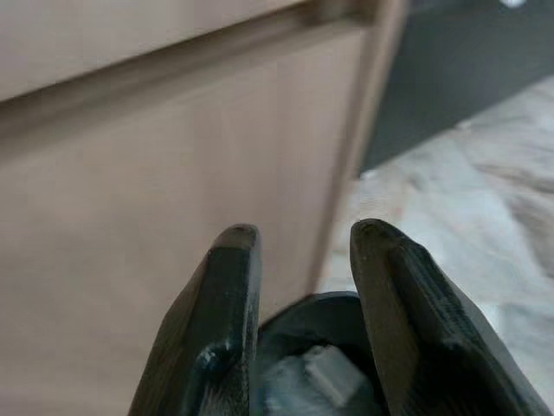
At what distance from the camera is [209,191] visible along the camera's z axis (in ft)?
0.68

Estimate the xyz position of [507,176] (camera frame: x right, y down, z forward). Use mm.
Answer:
(687, -94, 1046)

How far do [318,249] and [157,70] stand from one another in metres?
0.30

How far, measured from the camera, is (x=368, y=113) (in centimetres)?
24.4

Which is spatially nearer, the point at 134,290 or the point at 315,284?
the point at 134,290

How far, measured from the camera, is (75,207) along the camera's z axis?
158 millimetres

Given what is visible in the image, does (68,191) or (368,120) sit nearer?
(68,191)

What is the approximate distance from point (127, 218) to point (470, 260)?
0.91m

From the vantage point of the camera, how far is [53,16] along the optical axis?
0.328ft

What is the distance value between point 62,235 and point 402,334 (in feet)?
0.53

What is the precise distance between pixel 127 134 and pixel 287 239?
0.703ft

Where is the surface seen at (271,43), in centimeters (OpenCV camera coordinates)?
(-0.4, -7.5, 16.0)

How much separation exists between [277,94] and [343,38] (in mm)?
44

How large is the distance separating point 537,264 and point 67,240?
1051 mm

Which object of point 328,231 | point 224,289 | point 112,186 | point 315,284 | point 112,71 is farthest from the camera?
point 315,284

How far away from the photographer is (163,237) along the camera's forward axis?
0.699 ft

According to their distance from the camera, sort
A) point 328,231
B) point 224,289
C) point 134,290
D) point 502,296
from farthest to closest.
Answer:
1. point 502,296
2. point 328,231
3. point 134,290
4. point 224,289

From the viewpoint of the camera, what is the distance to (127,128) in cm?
14.5

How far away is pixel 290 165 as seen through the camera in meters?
0.24

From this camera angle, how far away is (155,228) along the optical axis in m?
0.20

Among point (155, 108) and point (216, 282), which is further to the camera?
point (155, 108)

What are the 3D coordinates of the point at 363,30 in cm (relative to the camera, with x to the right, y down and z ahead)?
(4.4, -9.3, 18.2)

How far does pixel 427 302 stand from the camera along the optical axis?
6.1 centimetres
